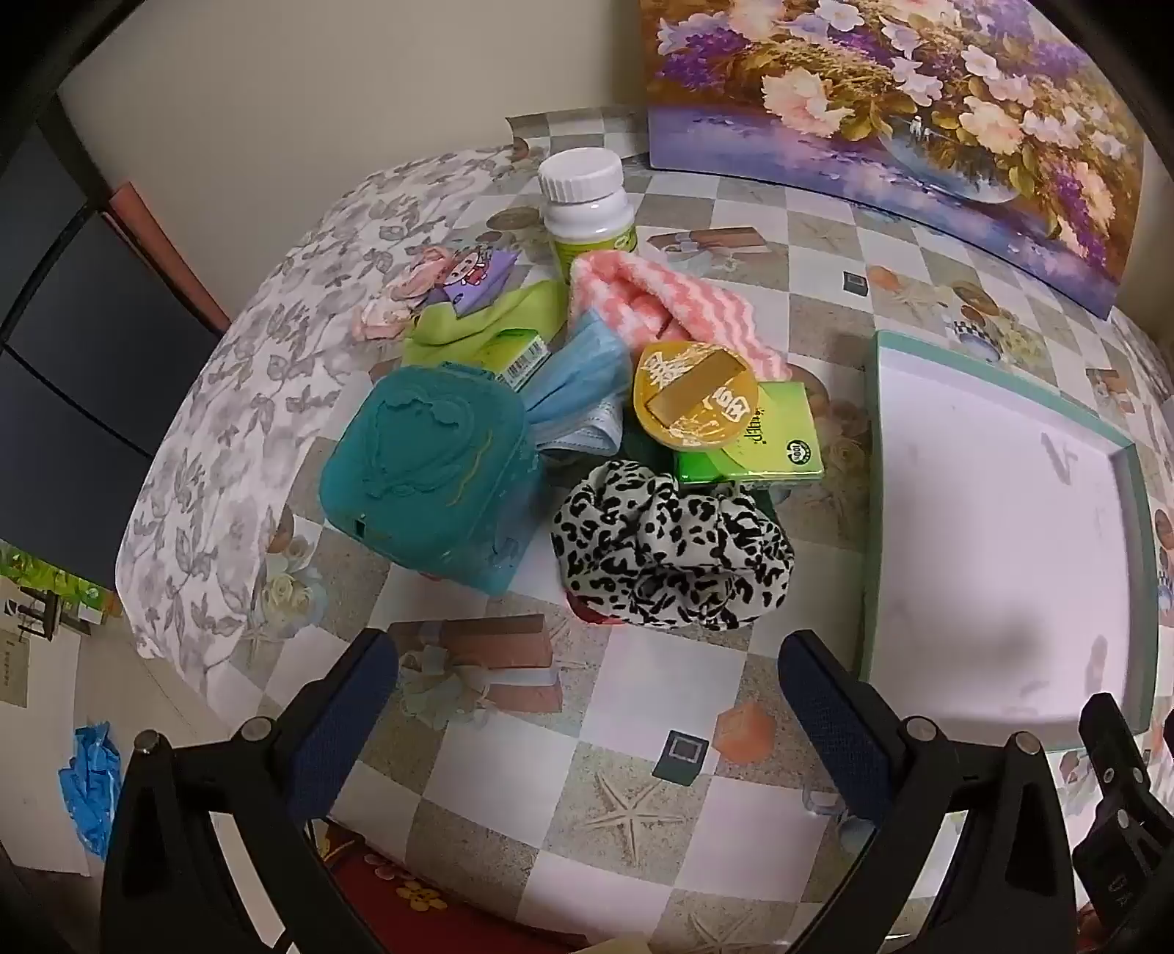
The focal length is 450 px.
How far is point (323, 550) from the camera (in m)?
0.26
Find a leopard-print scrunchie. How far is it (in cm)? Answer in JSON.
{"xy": [672, 542], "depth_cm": 15.3}
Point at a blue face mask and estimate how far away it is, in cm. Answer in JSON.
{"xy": [580, 388], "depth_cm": 22.2}
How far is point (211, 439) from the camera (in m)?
0.34
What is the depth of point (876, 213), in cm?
30.3
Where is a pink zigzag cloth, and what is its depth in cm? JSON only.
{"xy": [661, 307], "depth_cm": 22.5}
